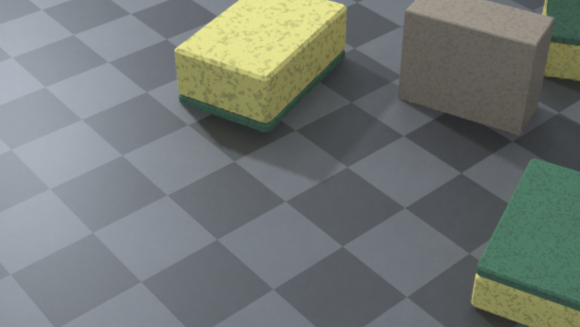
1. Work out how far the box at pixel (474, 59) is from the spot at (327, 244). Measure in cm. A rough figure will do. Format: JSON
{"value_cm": 15}
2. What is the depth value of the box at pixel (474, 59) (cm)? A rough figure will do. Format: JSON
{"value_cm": 53}
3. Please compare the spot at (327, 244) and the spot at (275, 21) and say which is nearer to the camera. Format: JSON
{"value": "spot at (327, 244)"}
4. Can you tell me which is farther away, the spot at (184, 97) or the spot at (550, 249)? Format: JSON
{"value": "spot at (184, 97)"}
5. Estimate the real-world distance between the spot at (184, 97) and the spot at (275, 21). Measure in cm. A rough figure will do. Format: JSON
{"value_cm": 7}
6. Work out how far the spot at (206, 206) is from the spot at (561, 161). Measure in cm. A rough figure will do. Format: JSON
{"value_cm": 21}
